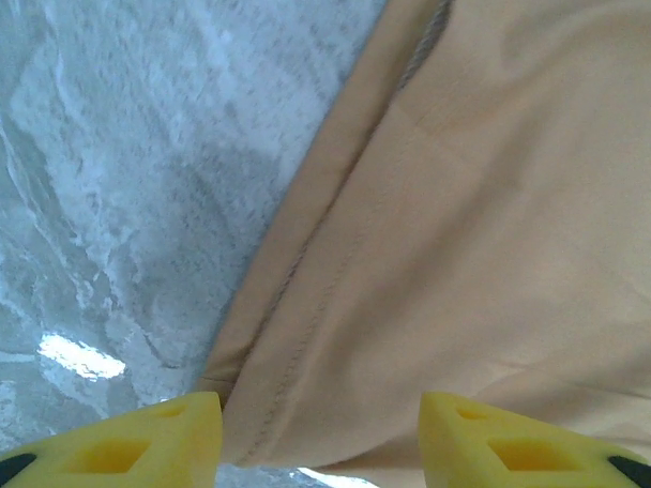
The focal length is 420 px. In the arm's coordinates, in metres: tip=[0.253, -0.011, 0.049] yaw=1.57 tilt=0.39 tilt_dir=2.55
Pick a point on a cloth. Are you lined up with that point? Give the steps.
Cloth: at (456, 246)
Where the gripper would land: (294, 360)
Gap right in the image ~ 0.053 m
Gap up in the image ~ 0.033 m
Image right, in the arm's axes = (cos(yaw), sin(yaw)) = (cos(1.57), sin(1.57)) = (0.001, 1.000)
Image up, in the arm's axes = (-sin(yaw), cos(yaw)) = (-1.000, 0.001)
Move = gap right * image right + gap up * image up = 0.053 * (0.001, 1.000) + 0.033 * (-1.000, 0.001) = (-0.033, 0.053) m
Goal = tip + move = (0.253, -0.011) + (-0.033, 0.053) = (0.220, 0.042) m
Length of the move = sqrt((-0.033)**2 + 0.053**2) = 0.062 m
Lined up (within 0.02 m)? 0.062 >= 0.02, so no
